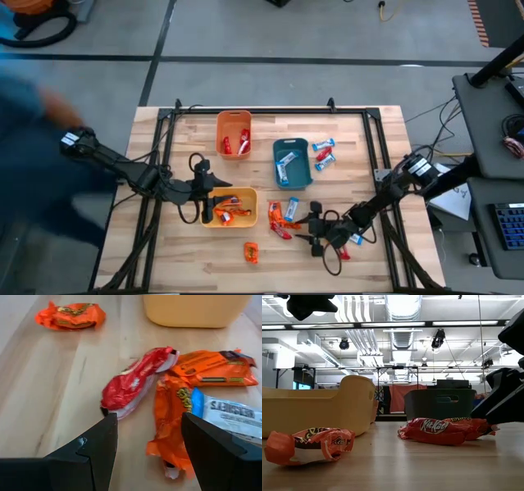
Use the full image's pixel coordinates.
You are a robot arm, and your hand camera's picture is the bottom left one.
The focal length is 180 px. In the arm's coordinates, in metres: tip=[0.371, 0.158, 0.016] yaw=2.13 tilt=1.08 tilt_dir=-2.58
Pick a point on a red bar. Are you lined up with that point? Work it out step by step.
Red bar: at (136, 384)
Spot straight below the gripper: (153, 431)
Error right in the image ≈ -0.012 m
Error up in the image ≈ 0.038 m
Image right, in the arm's axes = (cos(yaw), sin(yaw)) = (cos(2.13), sin(2.13)) = (-0.531, 0.848)
Image up, in the arm's axes = (-sin(yaw), cos(yaw)) = (-0.848, -0.531)
Move = error right × image right + error up × image up = -0.012 × (-0.531, 0.848) + 0.038 × (-0.848, -0.531) = (-0.026, -0.030) m
New position = tip + move = (0.371, 0.158) + (-0.026, -0.030) = (0.345, 0.128) m
Distance to move = √((-0.026)² + (-0.030)²) = 0.040 m
Lined up (within 0.02 m)? 0.040 ≥ 0.02, so no
